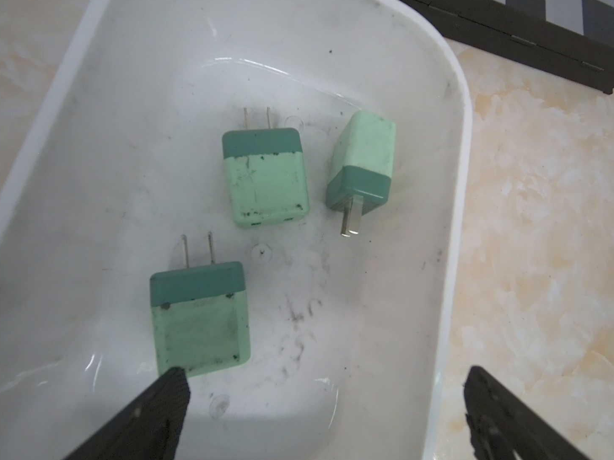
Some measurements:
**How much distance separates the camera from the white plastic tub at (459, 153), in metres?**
0.126m.

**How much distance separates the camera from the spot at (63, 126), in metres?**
0.104m.

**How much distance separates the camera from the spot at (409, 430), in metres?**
0.116m.

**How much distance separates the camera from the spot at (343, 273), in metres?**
0.174m.

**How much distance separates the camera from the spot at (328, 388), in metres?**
0.165m.

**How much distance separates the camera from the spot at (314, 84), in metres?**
0.183m.

